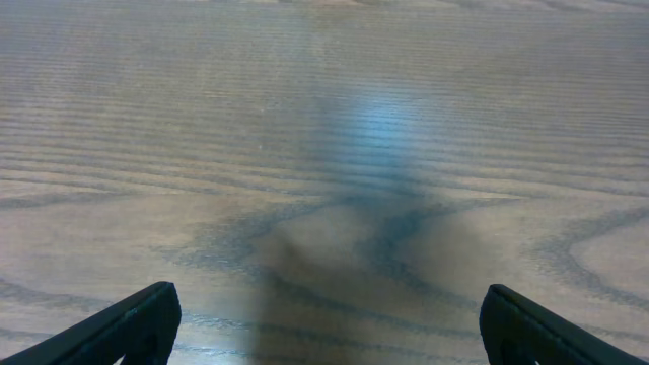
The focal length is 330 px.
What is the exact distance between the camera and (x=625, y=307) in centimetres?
18.7

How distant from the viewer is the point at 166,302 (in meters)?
0.090

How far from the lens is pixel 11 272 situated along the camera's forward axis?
0.188 meters

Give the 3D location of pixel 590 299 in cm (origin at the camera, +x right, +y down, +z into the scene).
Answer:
(15.3, 6.8, 18.9)

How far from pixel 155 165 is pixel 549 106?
0.934ft

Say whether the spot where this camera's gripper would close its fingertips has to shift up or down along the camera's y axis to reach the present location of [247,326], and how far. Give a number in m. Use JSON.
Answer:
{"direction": "down", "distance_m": 0.045}

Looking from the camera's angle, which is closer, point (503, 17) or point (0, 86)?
point (0, 86)

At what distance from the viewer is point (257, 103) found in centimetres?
24.0

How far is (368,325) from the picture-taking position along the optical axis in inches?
7.12

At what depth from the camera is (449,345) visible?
0.583ft

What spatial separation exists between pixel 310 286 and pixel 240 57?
0.597 ft

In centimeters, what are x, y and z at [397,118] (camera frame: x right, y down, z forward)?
(5.0, -4.7, 23.7)

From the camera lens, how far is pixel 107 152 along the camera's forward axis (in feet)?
0.725

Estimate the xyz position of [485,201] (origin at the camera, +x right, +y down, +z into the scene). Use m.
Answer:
(0.102, 0.012, 0.212)

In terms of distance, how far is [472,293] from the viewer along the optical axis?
18.9 centimetres

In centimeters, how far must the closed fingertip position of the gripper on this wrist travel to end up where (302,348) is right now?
9.8

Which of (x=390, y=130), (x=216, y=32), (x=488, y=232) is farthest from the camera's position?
(x=216, y=32)

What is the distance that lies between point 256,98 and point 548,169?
21.0 cm

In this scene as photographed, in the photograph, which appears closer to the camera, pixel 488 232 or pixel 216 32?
pixel 488 232

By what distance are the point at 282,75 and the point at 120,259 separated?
0.541 feet

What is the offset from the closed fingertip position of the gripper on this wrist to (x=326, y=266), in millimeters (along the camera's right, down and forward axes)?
(0, 15, 98)

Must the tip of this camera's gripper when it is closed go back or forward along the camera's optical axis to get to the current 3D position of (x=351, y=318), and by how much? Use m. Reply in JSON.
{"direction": "forward", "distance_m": 0.087}

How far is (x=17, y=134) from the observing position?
8.86 inches

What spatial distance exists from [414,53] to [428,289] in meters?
0.181

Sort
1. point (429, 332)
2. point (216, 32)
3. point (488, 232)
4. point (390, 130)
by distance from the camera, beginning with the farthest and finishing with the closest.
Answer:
point (216, 32)
point (390, 130)
point (488, 232)
point (429, 332)

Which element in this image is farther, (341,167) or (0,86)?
(0,86)

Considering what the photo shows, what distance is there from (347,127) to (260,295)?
125 millimetres
